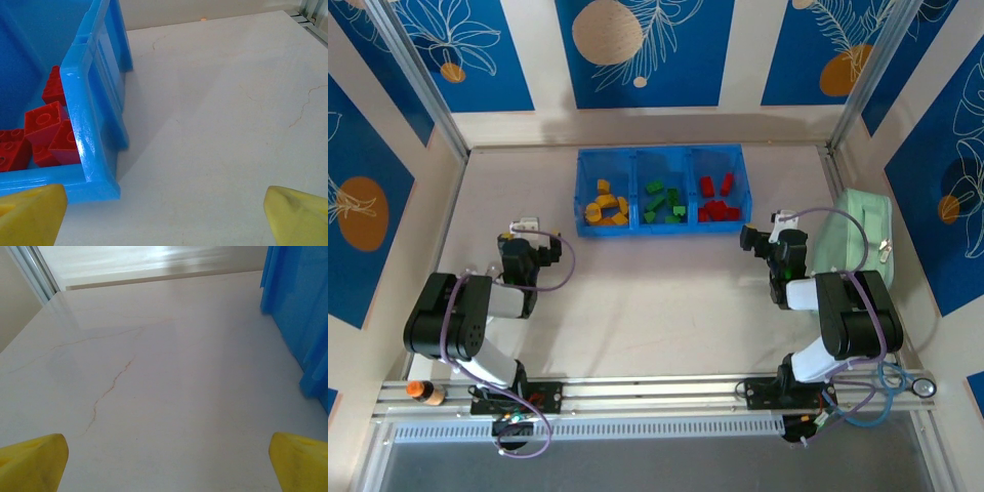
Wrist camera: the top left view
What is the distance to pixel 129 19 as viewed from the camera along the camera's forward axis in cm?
39.9

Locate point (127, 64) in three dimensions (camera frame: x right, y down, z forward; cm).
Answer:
(-5.0, -8.4, 28.8)

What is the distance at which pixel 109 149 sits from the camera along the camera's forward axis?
0.176 m

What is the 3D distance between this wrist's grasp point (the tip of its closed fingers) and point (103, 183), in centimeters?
5.1

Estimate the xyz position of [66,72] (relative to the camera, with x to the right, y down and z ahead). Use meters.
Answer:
(-0.050, -0.026, 0.103)

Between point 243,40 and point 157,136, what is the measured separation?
221 mm

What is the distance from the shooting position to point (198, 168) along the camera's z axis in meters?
0.180

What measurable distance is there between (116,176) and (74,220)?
1.88 inches

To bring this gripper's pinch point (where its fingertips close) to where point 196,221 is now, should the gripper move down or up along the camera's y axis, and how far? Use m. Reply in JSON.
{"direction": "down", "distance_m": 0.041}

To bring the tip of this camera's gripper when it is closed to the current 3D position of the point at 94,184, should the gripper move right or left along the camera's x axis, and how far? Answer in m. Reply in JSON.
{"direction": "left", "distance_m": 0.045}

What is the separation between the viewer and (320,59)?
261mm

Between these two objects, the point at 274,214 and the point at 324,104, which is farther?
the point at 324,104

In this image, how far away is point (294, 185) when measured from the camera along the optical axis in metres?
0.161

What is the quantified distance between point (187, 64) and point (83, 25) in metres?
0.176

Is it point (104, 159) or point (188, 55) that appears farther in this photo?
point (188, 55)

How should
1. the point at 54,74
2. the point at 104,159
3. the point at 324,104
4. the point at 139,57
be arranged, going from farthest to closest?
the point at 139,57, the point at 54,74, the point at 324,104, the point at 104,159

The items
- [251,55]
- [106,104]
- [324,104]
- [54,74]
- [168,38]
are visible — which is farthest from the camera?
[168,38]

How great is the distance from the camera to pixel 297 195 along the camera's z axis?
80 mm

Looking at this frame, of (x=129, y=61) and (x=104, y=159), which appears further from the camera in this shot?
(x=129, y=61)

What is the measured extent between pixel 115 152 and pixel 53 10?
0.194 m

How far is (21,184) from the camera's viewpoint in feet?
0.425

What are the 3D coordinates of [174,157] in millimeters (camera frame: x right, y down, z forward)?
(11, 33, 190)

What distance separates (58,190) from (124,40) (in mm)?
219

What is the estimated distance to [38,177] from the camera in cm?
12.8

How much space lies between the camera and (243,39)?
315 mm

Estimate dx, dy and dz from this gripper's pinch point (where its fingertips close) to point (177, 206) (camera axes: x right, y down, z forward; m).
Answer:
(0.010, 0.033, 0.067)

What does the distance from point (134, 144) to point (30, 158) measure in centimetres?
10.5
